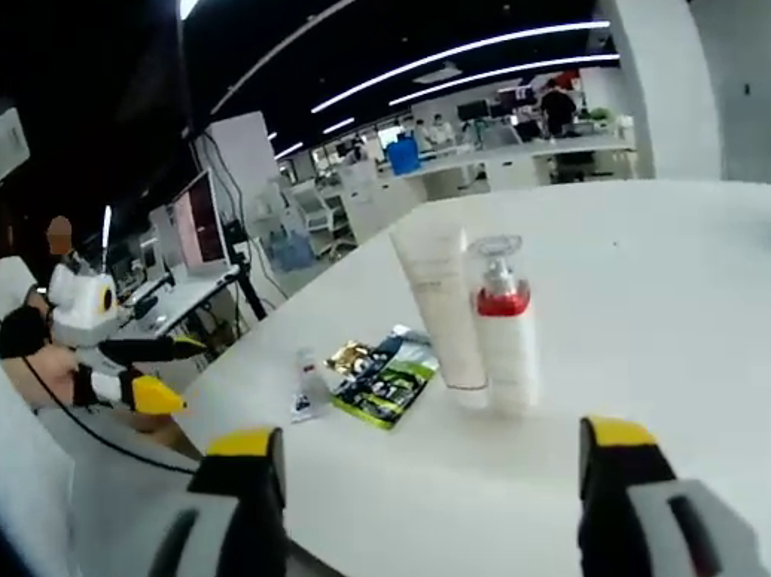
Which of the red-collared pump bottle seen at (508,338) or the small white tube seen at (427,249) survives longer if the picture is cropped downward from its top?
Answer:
The red-collared pump bottle.
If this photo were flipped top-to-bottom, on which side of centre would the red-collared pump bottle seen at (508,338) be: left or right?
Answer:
Right.
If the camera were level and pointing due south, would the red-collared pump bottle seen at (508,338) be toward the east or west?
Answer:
West.
